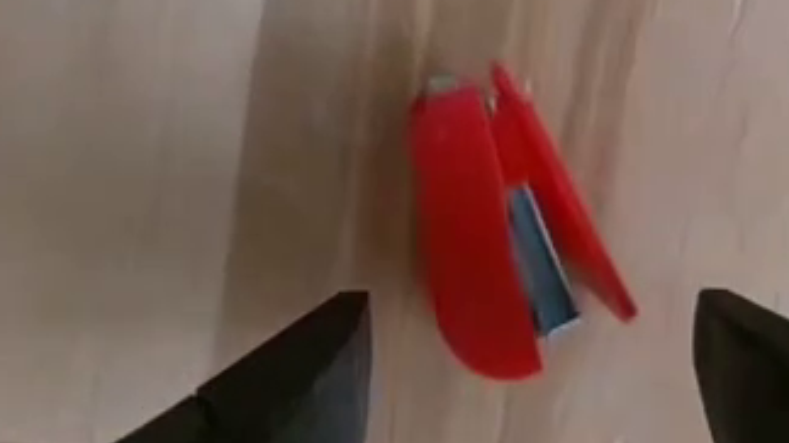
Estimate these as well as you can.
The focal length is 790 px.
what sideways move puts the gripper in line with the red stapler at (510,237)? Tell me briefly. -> 0.6 centimetres to the left.
